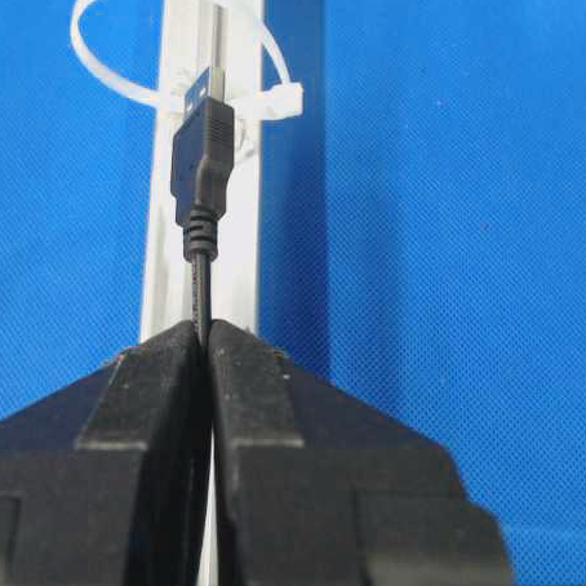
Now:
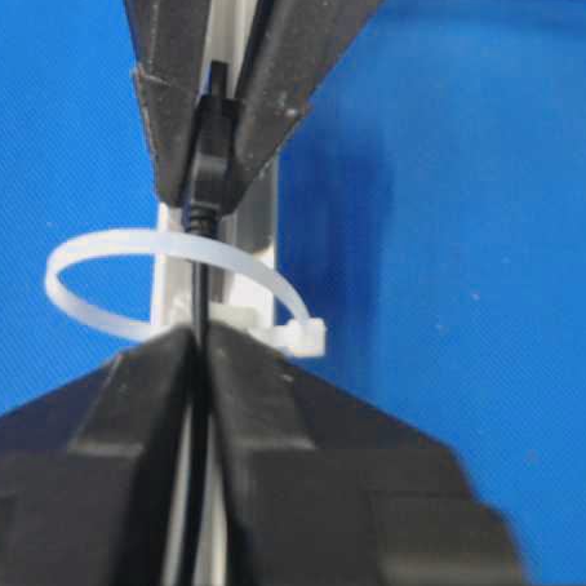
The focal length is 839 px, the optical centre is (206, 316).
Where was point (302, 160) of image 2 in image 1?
out of view
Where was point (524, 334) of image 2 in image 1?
[480, 132]
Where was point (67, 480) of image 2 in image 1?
on the gripper
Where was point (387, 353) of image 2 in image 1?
[361, 147]
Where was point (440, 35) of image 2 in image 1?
out of view
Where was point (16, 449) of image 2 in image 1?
on the gripper
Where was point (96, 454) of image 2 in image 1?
on the gripper
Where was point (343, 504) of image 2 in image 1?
on the gripper
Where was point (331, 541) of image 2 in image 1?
on the gripper
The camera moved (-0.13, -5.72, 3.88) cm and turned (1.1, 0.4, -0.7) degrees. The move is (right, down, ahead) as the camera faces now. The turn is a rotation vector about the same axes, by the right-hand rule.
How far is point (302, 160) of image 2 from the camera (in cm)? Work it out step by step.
Match in image 1: out of view, so can't triangulate
Depth by eye ≈ 24.8 cm
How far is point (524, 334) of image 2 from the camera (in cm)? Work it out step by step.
Match in image 1: (480, 132)
Lens distortion: small
With the camera's turn undone = (480, 132) rotated by (-1.1, -0.4, 0.7) degrees = (475, 153)
Parallax in y = 153 − 334 = -181 px
Pixels from centre = 153 − 316 = -163 px
Depth = (focal length × move down − pixels from centre × move ahead) / parallax = (839 × (-5.72) − (-163) × 3.88) / (-181) = (-4799.08 − (-632.44)) / (-181) = -4166.64 / (-181) = 23.0 cm
